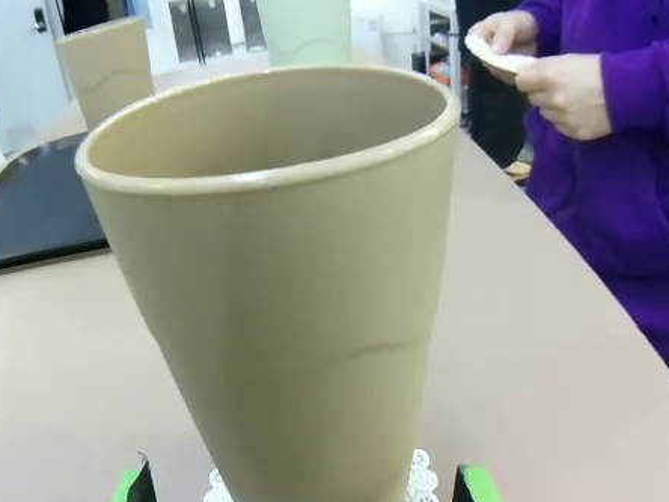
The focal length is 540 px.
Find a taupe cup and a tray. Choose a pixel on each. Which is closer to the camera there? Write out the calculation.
Taupe cup: at (273, 204), depth ≈ 8.5 cm
Tray: at (32, 216), depth ≈ 49.6 cm
Depths: 8.5 < 49.6
Closer to the camera: taupe cup
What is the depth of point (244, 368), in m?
0.115
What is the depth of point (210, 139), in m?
0.153
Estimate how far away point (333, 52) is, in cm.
44.5
